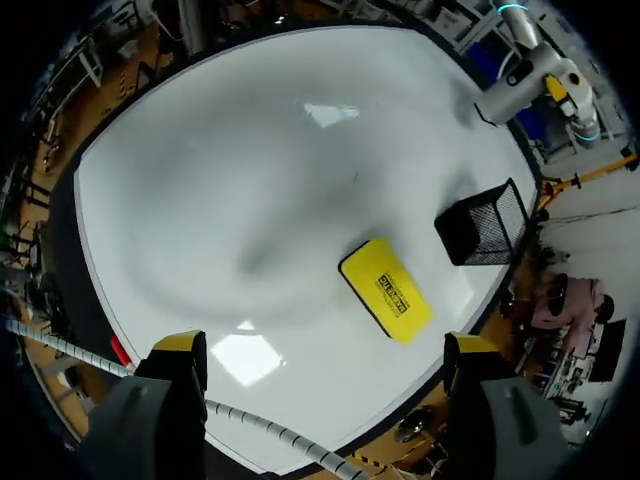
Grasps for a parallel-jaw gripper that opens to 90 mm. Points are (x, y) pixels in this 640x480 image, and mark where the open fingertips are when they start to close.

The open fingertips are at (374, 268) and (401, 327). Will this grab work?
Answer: No

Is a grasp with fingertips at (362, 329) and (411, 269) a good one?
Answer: Yes

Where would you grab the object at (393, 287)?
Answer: [[357, 316], [408, 270]]

